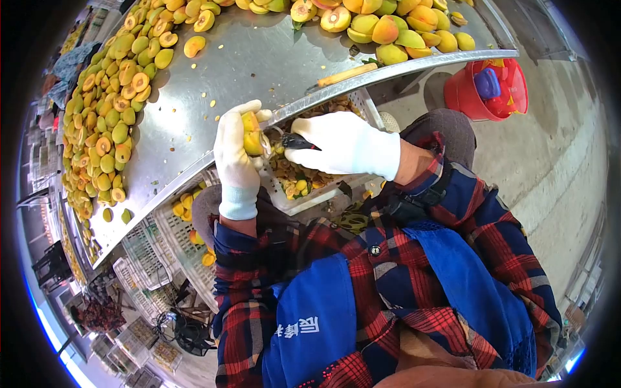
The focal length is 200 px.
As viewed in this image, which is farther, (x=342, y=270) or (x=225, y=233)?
(x=225, y=233)

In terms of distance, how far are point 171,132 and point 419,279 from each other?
57.9 cm

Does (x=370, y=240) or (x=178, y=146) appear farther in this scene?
(x=178, y=146)

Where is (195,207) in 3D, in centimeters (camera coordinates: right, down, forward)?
(-23.0, 1.5, 31.7)

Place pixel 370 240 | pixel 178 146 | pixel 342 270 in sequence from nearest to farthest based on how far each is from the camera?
pixel 342 270
pixel 370 240
pixel 178 146

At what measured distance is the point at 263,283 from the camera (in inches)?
12.86

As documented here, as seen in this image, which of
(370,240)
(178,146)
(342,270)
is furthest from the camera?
(178,146)

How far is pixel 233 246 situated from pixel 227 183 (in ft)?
0.298

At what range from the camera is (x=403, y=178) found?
229 millimetres

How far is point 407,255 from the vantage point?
0.219 metres

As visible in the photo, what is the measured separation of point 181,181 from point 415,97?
825 mm

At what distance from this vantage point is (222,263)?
0.917 ft

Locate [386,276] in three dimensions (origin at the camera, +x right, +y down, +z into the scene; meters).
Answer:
(0.071, 0.082, 0.190)

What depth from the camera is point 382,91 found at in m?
0.657

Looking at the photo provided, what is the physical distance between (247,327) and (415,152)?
304 millimetres

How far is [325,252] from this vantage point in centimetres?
33.0

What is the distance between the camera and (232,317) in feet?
0.730

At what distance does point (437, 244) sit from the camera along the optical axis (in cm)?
19.0

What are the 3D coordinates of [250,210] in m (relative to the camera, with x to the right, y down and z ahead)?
(-0.100, 0.016, 0.276)

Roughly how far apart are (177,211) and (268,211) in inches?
21.20

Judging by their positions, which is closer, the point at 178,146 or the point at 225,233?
the point at 225,233

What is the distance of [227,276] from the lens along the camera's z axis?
0.905 ft

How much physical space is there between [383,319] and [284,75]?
419 millimetres
